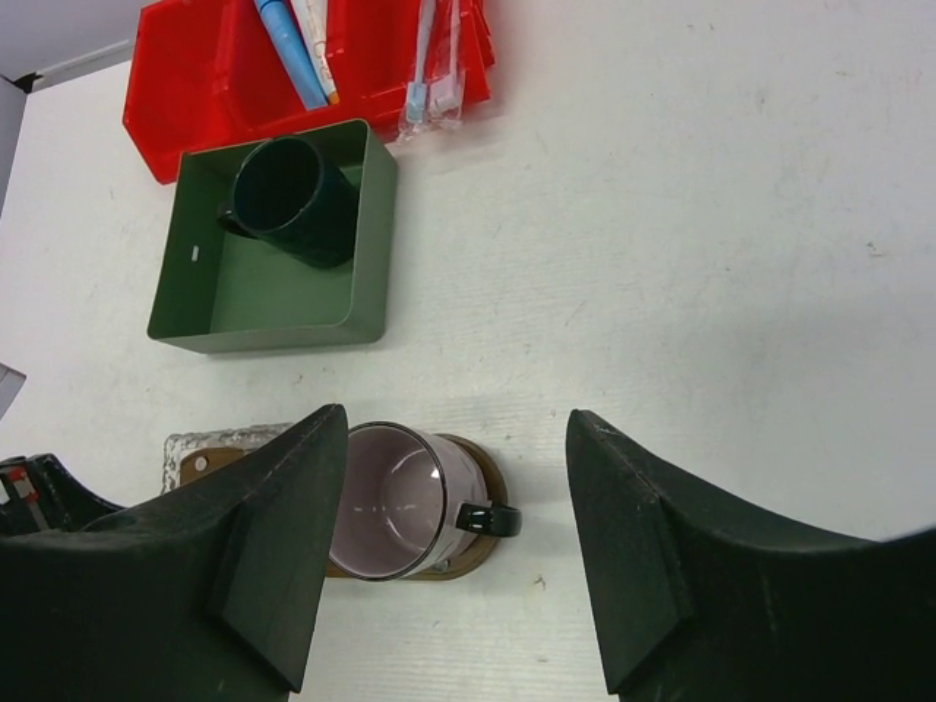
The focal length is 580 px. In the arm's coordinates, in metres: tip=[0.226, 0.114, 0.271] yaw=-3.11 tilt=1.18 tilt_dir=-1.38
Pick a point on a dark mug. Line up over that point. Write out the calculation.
Dark mug: pixel (293, 198)
Spot straight below the gripper: (599, 480)
Gap right in the picture ≈ -0.249 m
Gap up in the picture ≈ 0.248 m
Picture right, in the arm's axes = (cos(yaw), sin(yaw)) = (cos(-3.11), sin(-3.11)) = (-1.000, -0.032)
Picture up, in the arm's axes = (-sin(yaw), cos(yaw)) = (0.032, -1.000)
Move = gap right × picture right + gap up × picture up = -0.249 × (-1.000, -0.032) + 0.248 × (0.032, -1.000) = (0.257, -0.240) m
Goal = tip + move = (0.226, 0.114) + (0.257, -0.240) = (0.483, -0.126) m
Length of the move = √(0.257² + (-0.240)²) = 0.352 m
Lined up before moving (within 0.02 m)? 0.352 ≥ 0.02, so no
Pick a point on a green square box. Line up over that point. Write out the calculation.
Green square box: pixel (256, 300)
Spot straight below the gripper: (599, 480)
Gap right in the picture ≈ -0.308 m
Gap up in the picture ≈ 0.171 m
Picture right, in the arm's axes = (cos(yaw), sin(yaw)) = (cos(-3.11), sin(-3.11)) = (-1.000, -0.032)
Picture up, in the arm's axes = (-sin(yaw), cos(yaw)) = (0.032, -1.000)
Move = gap right × picture right + gap up × picture up = -0.308 × (-1.000, -0.032) + 0.171 × (0.032, -1.000) = (0.313, -0.161) m
Goal = tip + move = (0.226, 0.114) + (0.313, -0.161) = (0.539, -0.047) m
Length of the move = √(0.313² + (-0.161)²) = 0.352 m
Lined up before moving (within 0.02 m)? 0.352 ≥ 0.02, so no
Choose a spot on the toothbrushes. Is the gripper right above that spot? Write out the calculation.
Toothbrushes: pixel (432, 59)
Spot straight below the gripper: (599, 480)
Gap right in the picture ≈ -0.112 m
Gap up in the picture ≈ 0.350 m
Picture right, in the arm's axes = (cos(yaw), sin(yaw)) = (cos(-3.11), sin(-3.11)) = (-1.000, -0.032)
Picture up, in the arm's axes = (-sin(yaw), cos(yaw)) = (0.032, -1.000)
Move = gap right × picture right + gap up × picture up = -0.112 × (-1.000, -0.032) + 0.350 × (0.032, -1.000) = (0.123, -0.346) m
Goal = tip + move = (0.226, 0.114) + (0.123, -0.346) = (0.349, -0.232) m
Length of the move = √(0.123² + (-0.346)²) = 0.367 m
Lined up (within 0.02 m)? 0.367 ≥ 0.02, so no
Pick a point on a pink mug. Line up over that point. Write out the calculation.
Pink mug: pixel (392, 497)
Spot straight below the gripper: (599, 480)
Gap right in the picture ≈ -0.140 m
Gap up in the picture ≈ -0.013 m
Picture right, in the arm's axes = (cos(yaw), sin(yaw)) = (cos(-3.11), sin(-3.11)) = (-1.000, -0.032)
Picture up, in the arm's axes = (-sin(yaw), cos(yaw)) = (0.032, -1.000)
Move = gap right × picture right + gap up × picture up = -0.140 × (-1.000, -0.032) + (-0.013) × (0.032, -1.000) = (0.140, 0.017) m
Goal = tip + move = (0.226, 0.114) + (0.140, 0.017) = (0.366, 0.131) m
Length of the move = √(0.140² + 0.017²) = 0.141 m
Lined up before moving (within 0.02 m)? 0.141 ≥ 0.02, so no
